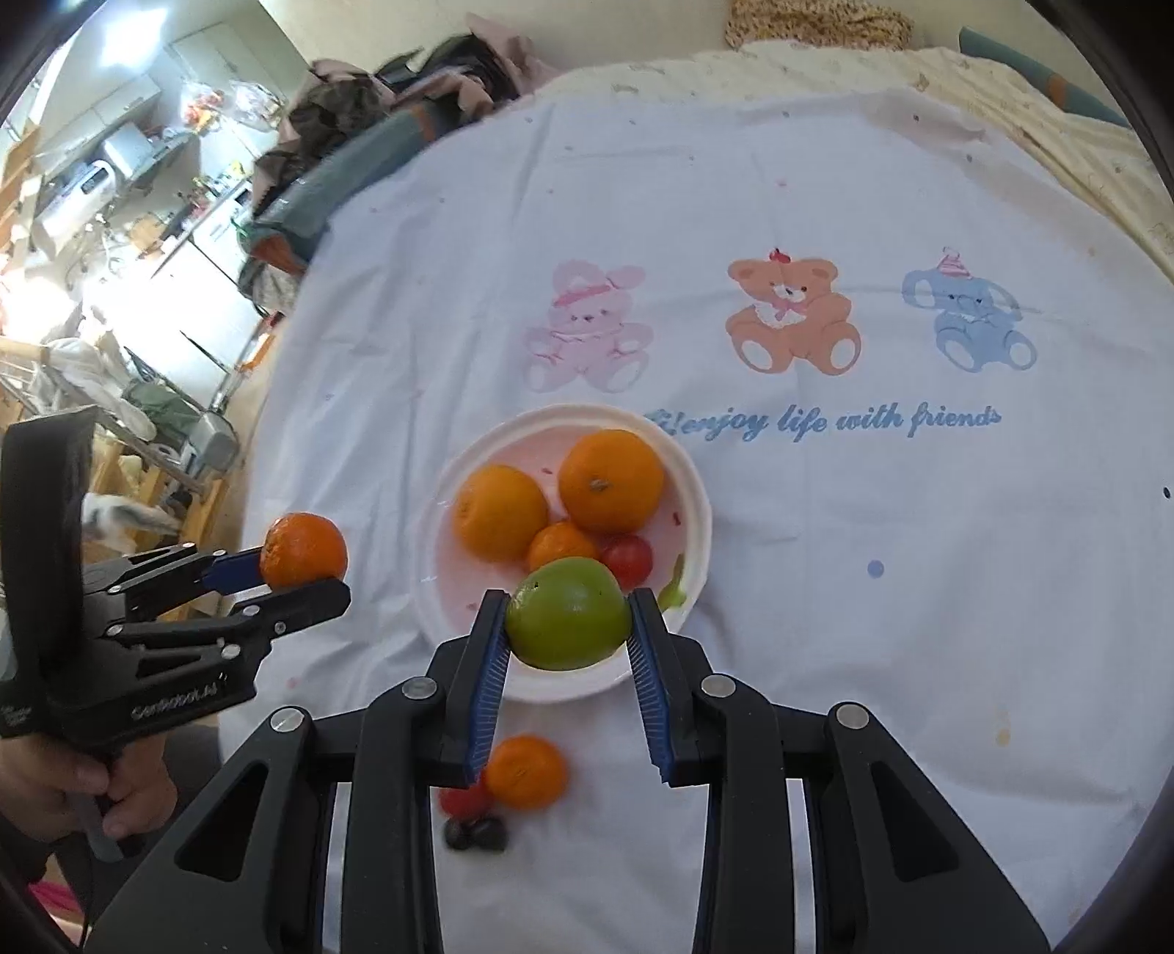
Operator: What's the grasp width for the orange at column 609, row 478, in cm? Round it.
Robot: Roughly 6 centimetres.
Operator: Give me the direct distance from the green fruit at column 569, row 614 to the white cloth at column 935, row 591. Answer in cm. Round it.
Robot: Roughly 22 centimetres.
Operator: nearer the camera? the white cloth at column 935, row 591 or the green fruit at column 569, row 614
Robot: The green fruit.
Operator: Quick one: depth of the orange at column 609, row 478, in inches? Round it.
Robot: Roughly 10 inches.
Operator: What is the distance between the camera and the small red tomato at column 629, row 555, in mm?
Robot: Roughly 251 millimetres.
